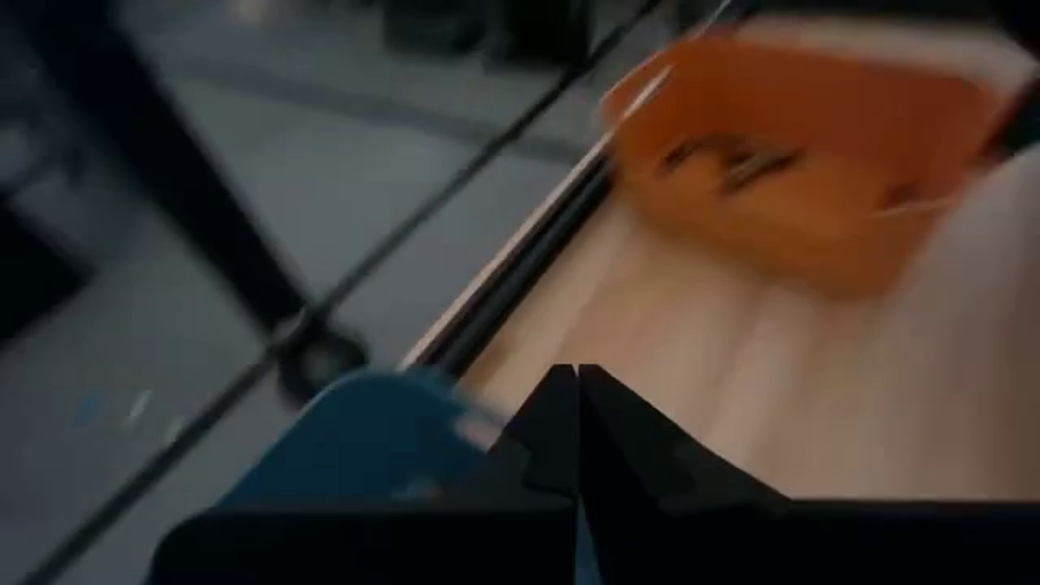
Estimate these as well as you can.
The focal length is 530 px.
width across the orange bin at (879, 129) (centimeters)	20
